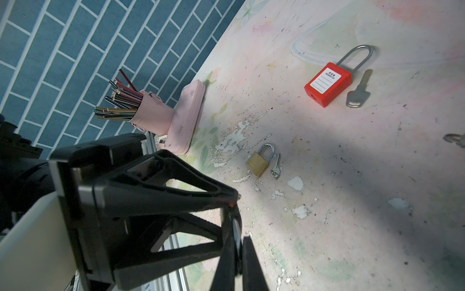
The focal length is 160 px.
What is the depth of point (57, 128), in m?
0.508
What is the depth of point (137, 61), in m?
0.511
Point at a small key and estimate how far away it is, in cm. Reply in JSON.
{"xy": [357, 96], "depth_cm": 21.3}
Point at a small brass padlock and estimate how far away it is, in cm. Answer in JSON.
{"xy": [257, 164], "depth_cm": 26.5}
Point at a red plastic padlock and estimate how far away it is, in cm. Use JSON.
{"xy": [331, 81], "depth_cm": 22.2}
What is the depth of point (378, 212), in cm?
16.6
